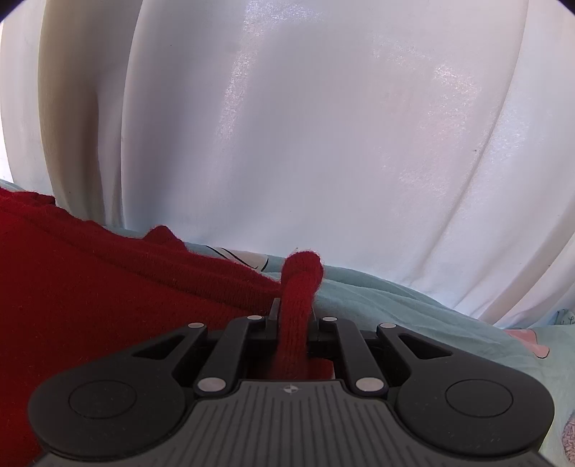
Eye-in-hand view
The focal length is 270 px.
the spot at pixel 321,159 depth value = 182 millimeters.
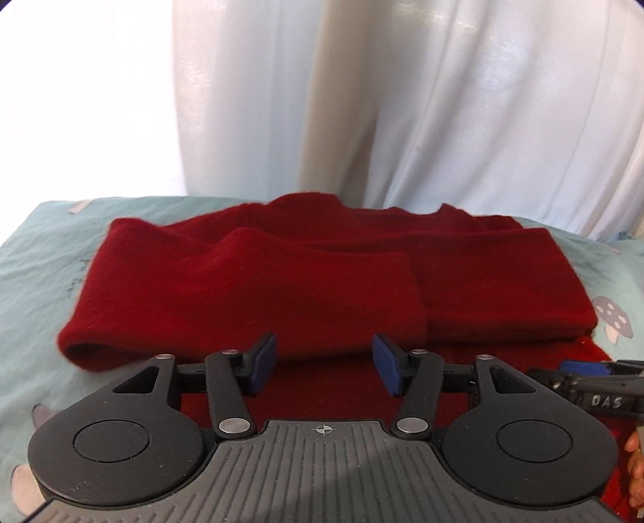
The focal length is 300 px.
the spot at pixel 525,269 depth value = 304 millimeters.
